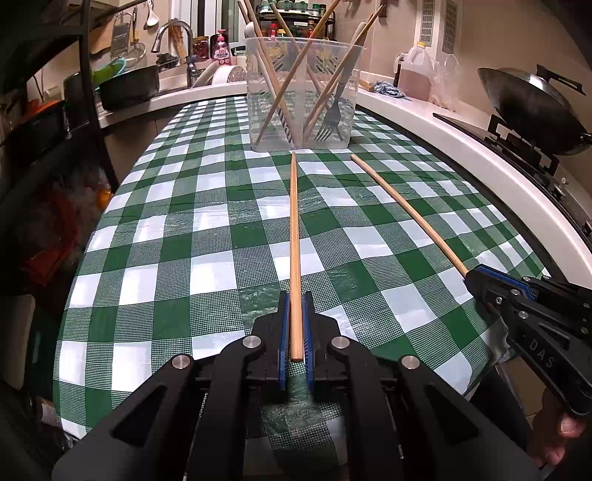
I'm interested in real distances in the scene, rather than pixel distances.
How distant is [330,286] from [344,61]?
0.264 m

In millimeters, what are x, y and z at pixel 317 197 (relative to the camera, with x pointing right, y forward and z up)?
(19, 202, 39)

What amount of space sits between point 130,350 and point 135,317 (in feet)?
0.076

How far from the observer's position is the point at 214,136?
326 mm

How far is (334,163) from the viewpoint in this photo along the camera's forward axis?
0.853 feet

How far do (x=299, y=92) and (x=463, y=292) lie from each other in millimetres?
271

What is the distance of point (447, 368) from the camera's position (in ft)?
0.313

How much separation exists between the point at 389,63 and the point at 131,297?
1.084m

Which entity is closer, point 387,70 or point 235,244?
point 235,244

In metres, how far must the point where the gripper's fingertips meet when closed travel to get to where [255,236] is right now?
0.061

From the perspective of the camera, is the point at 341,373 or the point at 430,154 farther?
the point at 430,154

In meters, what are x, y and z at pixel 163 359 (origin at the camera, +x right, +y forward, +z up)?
(-0.073, 0.097, -0.065)

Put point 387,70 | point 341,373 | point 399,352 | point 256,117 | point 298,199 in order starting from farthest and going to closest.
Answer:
point 387,70 > point 256,117 > point 298,199 > point 399,352 > point 341,373

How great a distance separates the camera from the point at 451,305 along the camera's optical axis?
127mm

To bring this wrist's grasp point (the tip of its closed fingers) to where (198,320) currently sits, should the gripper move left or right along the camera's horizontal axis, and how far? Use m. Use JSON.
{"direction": "left", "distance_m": 0.056}

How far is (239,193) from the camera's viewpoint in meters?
0.207

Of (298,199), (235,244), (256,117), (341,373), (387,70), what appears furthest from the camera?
(387,70)

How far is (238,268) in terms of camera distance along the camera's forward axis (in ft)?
0.480

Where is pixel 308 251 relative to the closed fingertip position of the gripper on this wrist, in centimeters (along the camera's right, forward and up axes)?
(0.8, 2.7, 2.7)

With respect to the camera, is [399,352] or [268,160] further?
[268,160]

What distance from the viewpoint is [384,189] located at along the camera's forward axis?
226mm

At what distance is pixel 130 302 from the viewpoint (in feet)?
0.387

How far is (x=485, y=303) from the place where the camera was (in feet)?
0.384

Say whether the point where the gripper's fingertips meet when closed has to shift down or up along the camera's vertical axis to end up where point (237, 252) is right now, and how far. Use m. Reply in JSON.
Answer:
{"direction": "up", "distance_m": 0.027}

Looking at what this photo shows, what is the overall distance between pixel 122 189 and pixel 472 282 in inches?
14.45

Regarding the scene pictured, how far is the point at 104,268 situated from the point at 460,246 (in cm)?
30.7

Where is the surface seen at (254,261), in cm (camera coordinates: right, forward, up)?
(-2.9, 15.1, -1.4)
